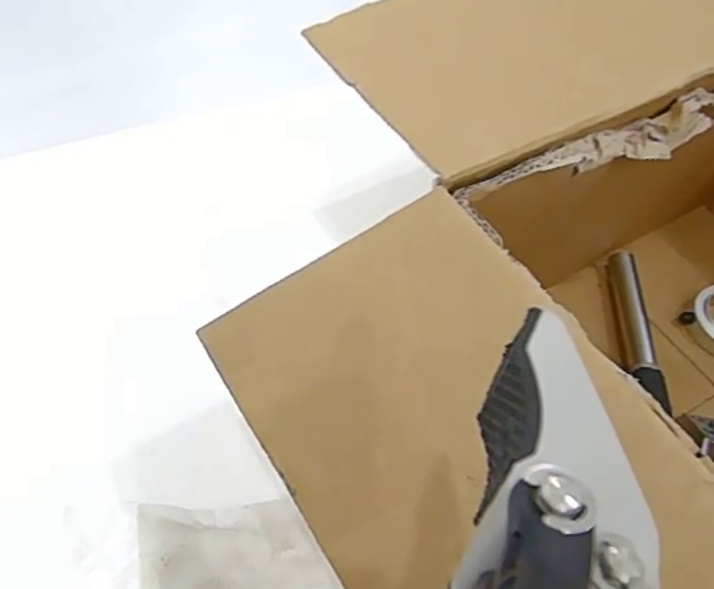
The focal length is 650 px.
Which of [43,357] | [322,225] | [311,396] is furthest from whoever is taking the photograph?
[322,225]

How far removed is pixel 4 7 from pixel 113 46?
0.379 meters

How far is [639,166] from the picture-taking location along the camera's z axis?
1.258 feet

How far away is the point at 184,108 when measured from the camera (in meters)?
1.451

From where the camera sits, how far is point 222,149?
0.500m

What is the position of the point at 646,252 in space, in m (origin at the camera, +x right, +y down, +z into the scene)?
(0.200, -0.030, 0.510)

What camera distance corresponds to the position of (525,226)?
0.358 metres

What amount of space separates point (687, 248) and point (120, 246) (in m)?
0.405

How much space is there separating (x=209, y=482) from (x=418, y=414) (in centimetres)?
15.1

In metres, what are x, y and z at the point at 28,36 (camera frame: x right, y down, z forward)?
(-0.835, -0.677, 1.520)

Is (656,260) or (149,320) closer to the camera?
(149,320)

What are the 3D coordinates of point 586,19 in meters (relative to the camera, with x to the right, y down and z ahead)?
(0.118, -0.144, 0.367)

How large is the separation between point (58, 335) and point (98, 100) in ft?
4.005

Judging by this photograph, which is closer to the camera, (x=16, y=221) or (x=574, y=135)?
(x=574, y=135)

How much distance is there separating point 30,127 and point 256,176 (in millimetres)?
1124

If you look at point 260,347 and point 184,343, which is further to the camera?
point 184,343

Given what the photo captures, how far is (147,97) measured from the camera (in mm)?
1454

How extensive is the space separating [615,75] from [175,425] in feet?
0.960

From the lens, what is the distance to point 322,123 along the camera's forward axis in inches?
20.94

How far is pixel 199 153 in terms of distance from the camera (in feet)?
1.618

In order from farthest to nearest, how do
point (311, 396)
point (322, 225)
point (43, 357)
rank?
point (322, 225)
point (43, 357)
point (311, 396)

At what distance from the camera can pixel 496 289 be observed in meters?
0.279

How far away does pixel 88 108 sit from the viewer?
4.619ft
